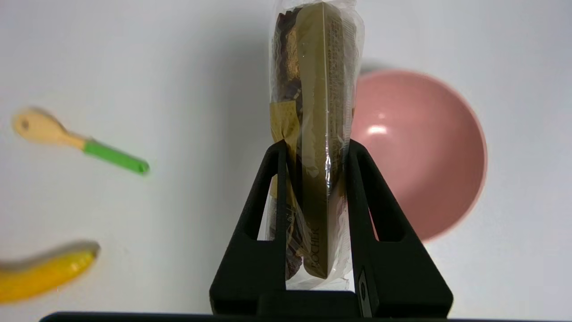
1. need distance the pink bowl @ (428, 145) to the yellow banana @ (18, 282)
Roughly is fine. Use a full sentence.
The straight-line distance between the pink bowl @ (428, 145) and the yellow banana @ (18, 282) is 48 centimetres.
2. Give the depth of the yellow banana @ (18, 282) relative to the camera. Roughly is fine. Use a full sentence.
The yellow banana @ (18, 282) sits 33 centimetres from the camera.
